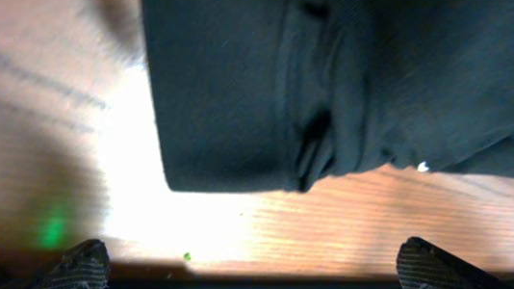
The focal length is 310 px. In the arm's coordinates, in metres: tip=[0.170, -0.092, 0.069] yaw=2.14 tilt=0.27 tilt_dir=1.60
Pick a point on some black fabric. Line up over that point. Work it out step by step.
Black fabric: pixel (332, 72)
Spot straight below the gripper: (218, 130)
Offset right in the picture ≈ 0.056 m
Offset up in the picture ≈ 0.026 m
Picture right, in the arm's axes = (cos(yaw), sin(yaw)) = (cos(2.14), sin(2.14)) = (-0.539, 0.842)
Picture up, in the arm's axes = (-sin(yaw), cos(yaw)) = (-0.842, -0.539)
Move = offset right · picture right + offset up · picture up = 0.056 · (-0.539, 0.842) + 0.026 · (-0.842, -0.539) = (-0.052, 0.033) m
New position = tip + move = (0.170, -0.092) + (-0.052, 0.033) = (0.118, -0.059) m
Length of the move = √((-0.052)² + 0.033²) = 0.062 m
Lined up already (within 0.02 m)? 0.062 ≥ 0.02, so no
